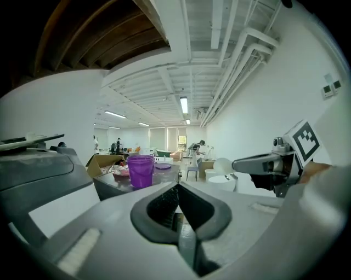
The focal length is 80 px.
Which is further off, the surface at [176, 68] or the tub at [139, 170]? The surface at [176, 68]
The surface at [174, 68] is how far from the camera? 1.37 m
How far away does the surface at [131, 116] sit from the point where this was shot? 4.16 m
